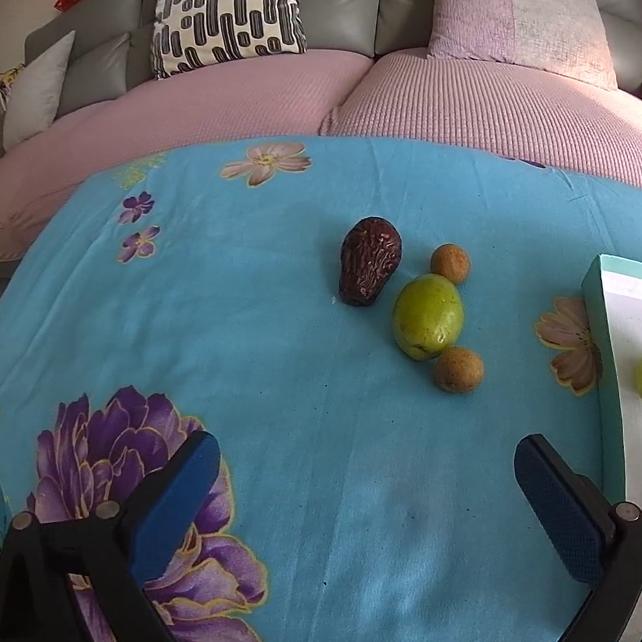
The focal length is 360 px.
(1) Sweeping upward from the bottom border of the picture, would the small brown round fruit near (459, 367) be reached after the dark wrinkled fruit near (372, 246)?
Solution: No.
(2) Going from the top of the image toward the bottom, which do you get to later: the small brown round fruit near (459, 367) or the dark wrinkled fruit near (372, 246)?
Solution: The small brown round fruit.
